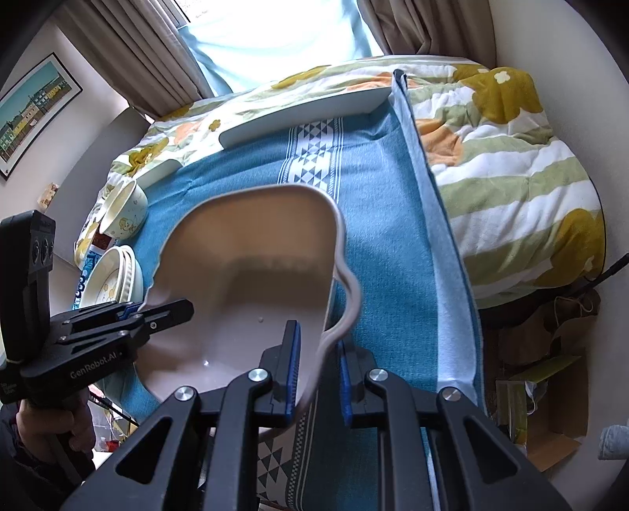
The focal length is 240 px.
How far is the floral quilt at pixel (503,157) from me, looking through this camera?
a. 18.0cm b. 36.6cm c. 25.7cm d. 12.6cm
b. 36.6cm
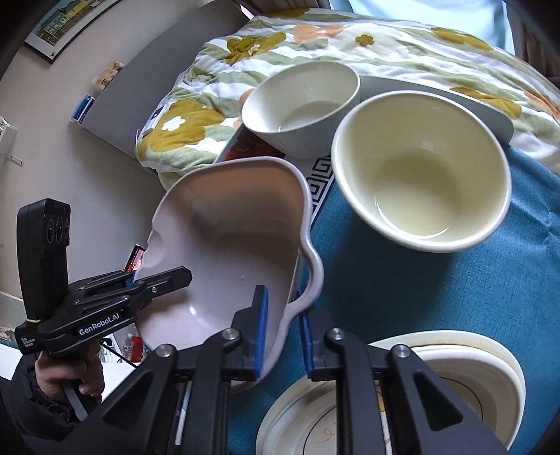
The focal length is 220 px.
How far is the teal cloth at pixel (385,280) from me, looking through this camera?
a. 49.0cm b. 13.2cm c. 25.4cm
b. 13.2cm
